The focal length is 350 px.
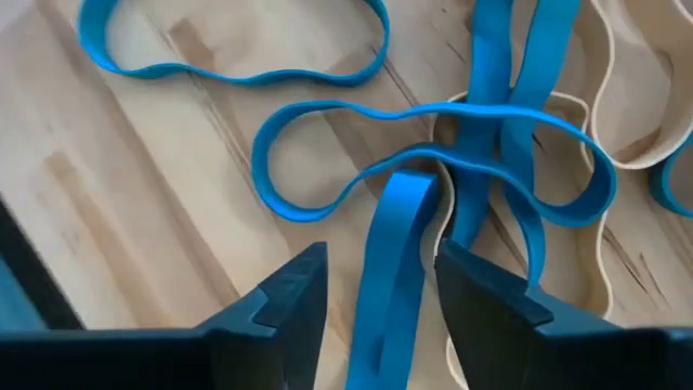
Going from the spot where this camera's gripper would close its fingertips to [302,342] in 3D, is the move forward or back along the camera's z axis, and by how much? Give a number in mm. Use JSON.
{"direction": "back", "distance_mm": 38}

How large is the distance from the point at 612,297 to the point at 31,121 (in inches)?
11.99

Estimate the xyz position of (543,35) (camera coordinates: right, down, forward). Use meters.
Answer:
(0.069, -0.059, 0.127)

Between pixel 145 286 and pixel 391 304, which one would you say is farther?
pixel 145 286

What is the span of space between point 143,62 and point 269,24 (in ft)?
0.23

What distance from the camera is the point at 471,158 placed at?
0.14 metres

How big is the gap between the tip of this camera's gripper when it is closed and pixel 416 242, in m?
0.05

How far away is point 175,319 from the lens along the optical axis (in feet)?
0.62

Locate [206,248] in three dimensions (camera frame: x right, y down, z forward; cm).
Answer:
(-7.6, 2.7, 18.2)

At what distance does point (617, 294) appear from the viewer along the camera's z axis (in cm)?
15.5

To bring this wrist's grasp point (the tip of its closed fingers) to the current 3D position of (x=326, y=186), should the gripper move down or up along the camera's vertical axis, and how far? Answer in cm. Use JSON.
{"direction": "up", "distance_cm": 2.3}

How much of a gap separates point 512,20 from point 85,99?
0.694ft

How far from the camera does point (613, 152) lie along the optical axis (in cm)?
14.5

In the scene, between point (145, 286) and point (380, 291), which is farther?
point (145, 286)

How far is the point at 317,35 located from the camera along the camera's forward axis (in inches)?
6.38

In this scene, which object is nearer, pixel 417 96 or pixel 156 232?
pixel 417 96

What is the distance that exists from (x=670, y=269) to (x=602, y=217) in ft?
0.15

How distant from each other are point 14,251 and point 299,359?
225mm

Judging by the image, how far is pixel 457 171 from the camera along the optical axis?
146 mm

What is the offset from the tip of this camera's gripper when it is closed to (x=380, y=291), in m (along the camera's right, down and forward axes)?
(0.002, 0.024, 0.047)

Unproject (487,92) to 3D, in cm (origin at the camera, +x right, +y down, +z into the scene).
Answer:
(5.4, -4.1, 13.8)

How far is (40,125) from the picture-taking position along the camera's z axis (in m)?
0.19

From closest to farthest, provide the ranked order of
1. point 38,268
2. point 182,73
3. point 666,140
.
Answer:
point 666,140 → point 182,73 → point 38,268

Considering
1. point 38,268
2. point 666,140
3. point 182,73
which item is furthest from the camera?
point 38,268

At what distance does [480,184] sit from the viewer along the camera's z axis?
0.15m

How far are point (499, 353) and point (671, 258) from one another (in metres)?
0.14

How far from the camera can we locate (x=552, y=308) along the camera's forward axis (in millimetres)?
64
